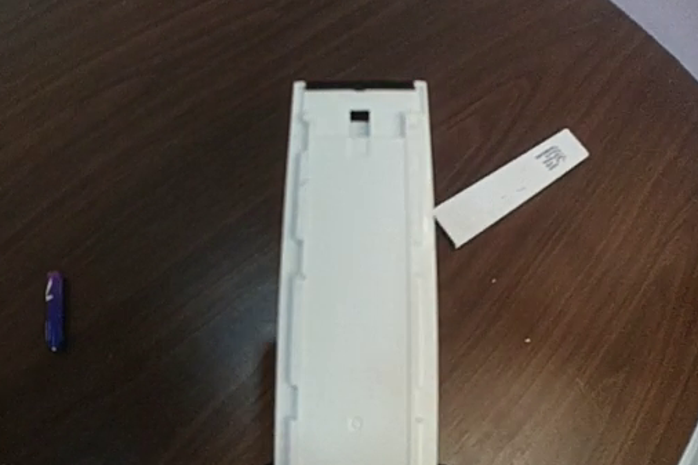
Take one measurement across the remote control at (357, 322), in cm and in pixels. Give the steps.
Real size ≈ 2.9 cm
Endpoints: (277, 322), (437, 322)
Apparent size = 437 − 277 = 160 px
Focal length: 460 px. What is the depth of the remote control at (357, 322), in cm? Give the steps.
Distance from the camera = focal length × real size ÷ apparent size = 460 × 2.9 ÷ 160 = 8.3 cm
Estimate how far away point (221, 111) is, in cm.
29.1
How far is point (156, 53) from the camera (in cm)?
30.3
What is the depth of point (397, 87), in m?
0.095
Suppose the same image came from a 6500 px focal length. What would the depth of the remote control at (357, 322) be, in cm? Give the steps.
Distance from the camera = focal length × real size ÷ apparent size = 6500 × 2.9 ÷ 160 = 117.8 cm
